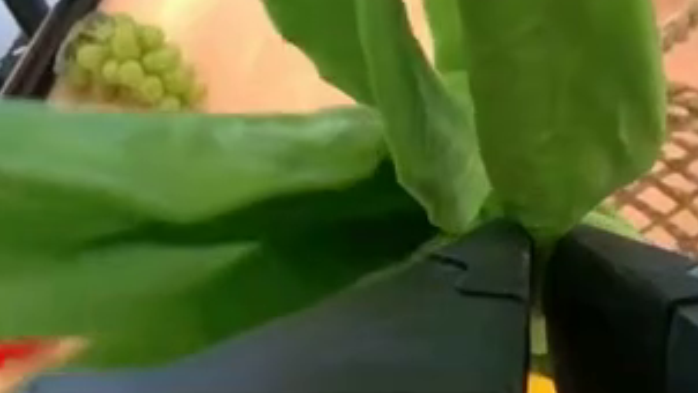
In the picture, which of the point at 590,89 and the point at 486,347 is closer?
the point at 486,347

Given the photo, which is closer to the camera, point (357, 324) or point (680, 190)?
point (357, 324)

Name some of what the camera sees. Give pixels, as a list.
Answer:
- leaf [491,206]

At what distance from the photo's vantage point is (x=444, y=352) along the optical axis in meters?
0.053

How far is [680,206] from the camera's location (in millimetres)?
428

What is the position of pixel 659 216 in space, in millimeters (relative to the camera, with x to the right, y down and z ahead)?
(190, 13, 438)

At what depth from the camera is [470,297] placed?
6.7 centimetres

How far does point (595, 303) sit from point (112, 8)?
65.3 centimetres

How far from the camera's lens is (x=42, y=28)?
631 mm

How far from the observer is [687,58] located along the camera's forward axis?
2.019 ft

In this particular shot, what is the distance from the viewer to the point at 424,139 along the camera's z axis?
123 millimetres

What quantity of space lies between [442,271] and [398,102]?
0.163 ft

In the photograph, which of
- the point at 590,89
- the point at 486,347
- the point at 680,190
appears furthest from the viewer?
the point at 680,190

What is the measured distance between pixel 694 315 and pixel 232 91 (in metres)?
0.579

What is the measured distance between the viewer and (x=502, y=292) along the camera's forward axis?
6.9 cm

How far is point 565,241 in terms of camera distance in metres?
0.097

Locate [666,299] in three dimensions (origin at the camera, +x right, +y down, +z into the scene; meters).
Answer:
(0.028, 0.009, 0.064)

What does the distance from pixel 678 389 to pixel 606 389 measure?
1.8 cm
